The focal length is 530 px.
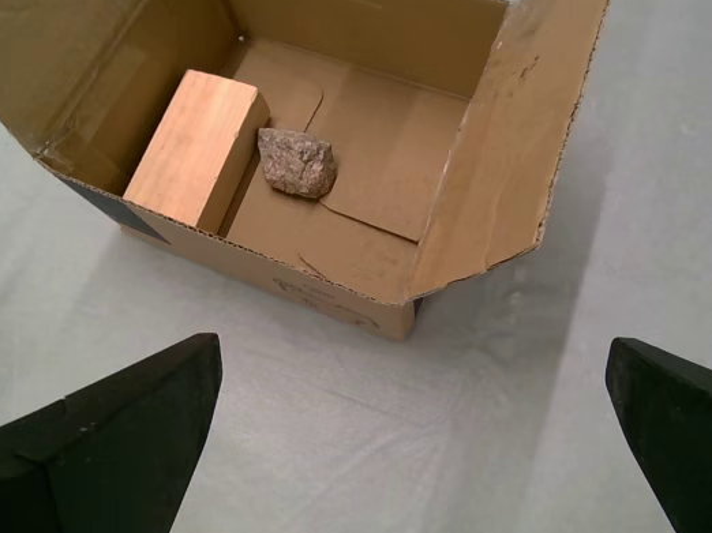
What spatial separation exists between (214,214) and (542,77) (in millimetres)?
240

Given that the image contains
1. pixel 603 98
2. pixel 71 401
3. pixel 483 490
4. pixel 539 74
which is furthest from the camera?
pixel 603 98

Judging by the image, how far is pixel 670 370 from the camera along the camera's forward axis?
0.284 ft

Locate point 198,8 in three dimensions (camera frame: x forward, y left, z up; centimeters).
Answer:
(40.1, 12.0, 19.7)

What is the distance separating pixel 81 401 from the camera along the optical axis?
0.074 metres

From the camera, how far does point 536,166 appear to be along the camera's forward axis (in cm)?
21.6

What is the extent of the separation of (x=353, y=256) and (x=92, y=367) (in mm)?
201

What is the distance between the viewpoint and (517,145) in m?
0.235

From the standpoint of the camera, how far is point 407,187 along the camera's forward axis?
1.290 feet

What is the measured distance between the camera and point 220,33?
43.5cm

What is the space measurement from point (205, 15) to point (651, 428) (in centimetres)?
42.5

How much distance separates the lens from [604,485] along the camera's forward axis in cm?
32.0

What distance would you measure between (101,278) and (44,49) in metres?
0.163

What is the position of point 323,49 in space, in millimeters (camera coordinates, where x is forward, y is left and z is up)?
(435, 27, 179)

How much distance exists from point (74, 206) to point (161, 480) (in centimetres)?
39.8

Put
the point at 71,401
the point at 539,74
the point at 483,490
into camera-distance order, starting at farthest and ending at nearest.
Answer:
the point at 483,490 → the point at 539,74 → the point at 71,401

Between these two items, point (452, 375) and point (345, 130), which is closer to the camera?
point (452, 375)

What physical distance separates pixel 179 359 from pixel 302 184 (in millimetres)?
302

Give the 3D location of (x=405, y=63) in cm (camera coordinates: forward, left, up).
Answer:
(40.6, -3.8, 15.8)

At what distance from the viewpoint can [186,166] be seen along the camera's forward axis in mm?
375

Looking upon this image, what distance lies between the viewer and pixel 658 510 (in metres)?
0.313

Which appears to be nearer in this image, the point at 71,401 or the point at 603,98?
the point at 71,401

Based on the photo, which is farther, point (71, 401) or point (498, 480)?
point (498, 480)
